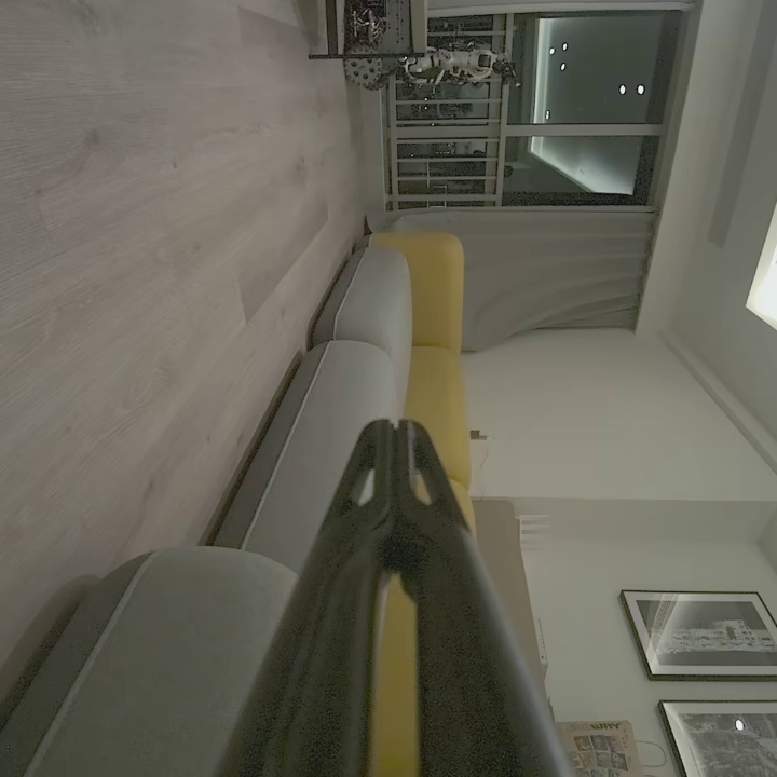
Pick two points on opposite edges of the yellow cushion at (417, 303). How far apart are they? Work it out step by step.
Physical size ≈ 64.3 cm
Opposite edges: (417, 233), (417, 344)
Size in pixels = 344 - 233 = 111 px
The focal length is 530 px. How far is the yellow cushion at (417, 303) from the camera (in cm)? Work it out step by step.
Distance = focal length × physical size / size in pixels = 530 × 64.3 / 111 = 307.0 cm
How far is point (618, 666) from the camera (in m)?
2.05
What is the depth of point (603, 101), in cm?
360.0
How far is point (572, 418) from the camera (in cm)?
306.1
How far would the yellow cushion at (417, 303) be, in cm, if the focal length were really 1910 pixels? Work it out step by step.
Distance = focal length × physical size / size in pixels = 1910 × 64.3 / 111 = 1106.4 cm
